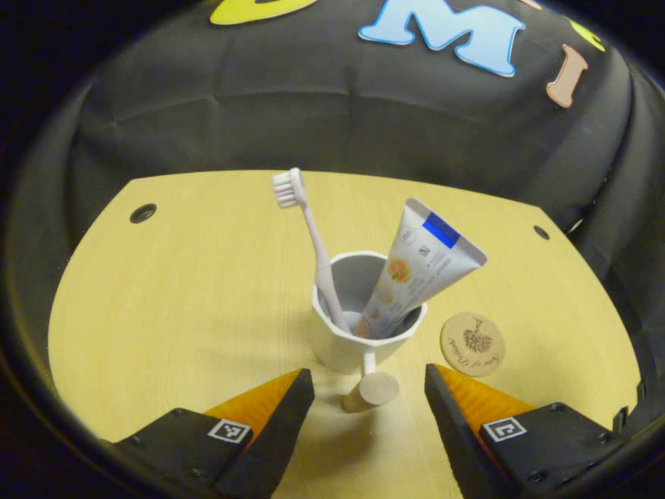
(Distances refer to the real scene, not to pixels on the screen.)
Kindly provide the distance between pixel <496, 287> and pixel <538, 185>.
56.3 centimeters
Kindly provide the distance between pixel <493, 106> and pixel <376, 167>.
35.8 centimeters
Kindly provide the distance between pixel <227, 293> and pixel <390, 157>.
48.6 centimeters
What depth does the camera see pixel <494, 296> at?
27.8 centimeters
